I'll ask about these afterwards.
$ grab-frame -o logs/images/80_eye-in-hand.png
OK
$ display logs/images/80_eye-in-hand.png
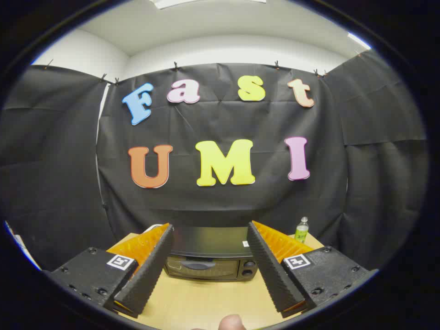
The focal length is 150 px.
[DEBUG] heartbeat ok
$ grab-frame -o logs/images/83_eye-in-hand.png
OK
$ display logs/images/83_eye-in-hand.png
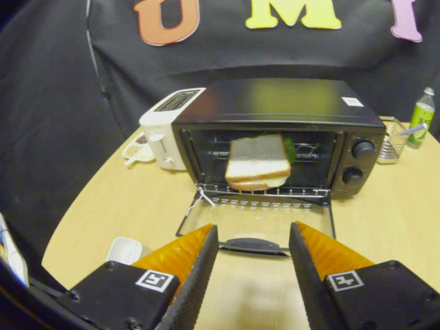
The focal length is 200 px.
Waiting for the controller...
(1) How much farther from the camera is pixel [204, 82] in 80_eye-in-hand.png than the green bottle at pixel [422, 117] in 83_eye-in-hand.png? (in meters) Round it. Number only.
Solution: 0.60
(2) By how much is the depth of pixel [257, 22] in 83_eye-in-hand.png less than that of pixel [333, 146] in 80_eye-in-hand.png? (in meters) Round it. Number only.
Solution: 0.34
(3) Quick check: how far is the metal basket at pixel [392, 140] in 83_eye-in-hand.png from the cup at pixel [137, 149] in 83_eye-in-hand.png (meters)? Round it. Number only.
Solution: 0.71
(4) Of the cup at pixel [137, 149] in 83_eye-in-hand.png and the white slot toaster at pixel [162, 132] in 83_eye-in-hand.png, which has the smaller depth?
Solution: white slot toaster
